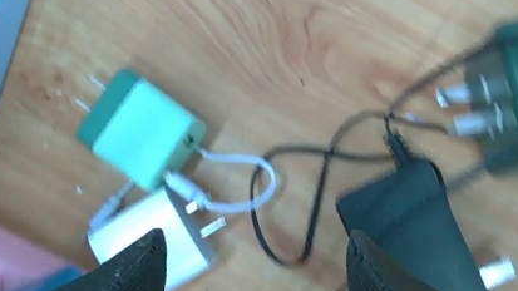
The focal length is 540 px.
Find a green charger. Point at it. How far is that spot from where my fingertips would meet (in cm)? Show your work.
Where the fingertips would meet: pixel (256, 242), depth ≈ 14.9 cm
Green charger: pixel (139, 131), depth ≈ 24.0 cm
Ahead = object depth - fingertip depth = 24.0 - 14.9 = 9.1 cm
Right of the fingertips ≈ -5.5 cm
Down from the fingertips ≈ -3.7 cm
Distance = sqrt(ahead^2 + right^2 + down^2) = sqrt(9.1^2 + (-5.5)^2 + (-3.7)^2) = 11.3 cm
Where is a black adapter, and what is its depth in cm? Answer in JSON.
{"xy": [398, 208], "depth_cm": 22.7}
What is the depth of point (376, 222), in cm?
22.7
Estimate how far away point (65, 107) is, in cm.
27.3
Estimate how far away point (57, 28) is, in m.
0.276
